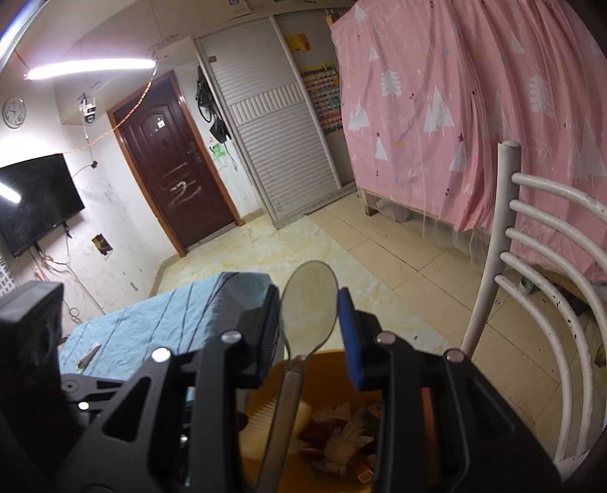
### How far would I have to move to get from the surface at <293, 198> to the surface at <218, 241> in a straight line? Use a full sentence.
The surface at <293, 198> and the surface at <218, 241> sit about 1.03 meters from each other.

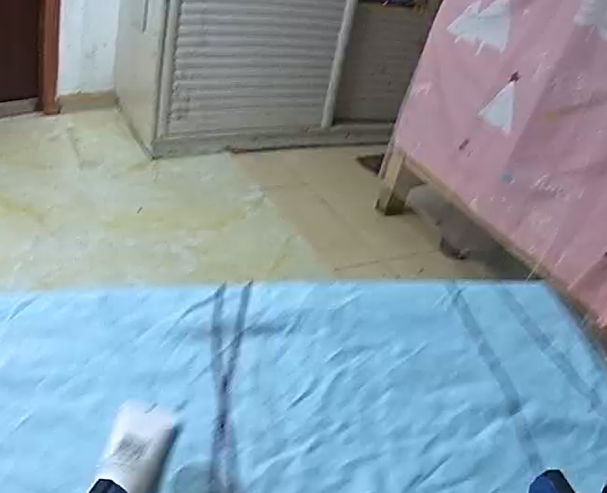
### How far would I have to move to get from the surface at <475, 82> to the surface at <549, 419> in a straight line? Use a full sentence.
The surface at <475, 82> and the surface at <549, 419> sit about 1.47 meters from each other.

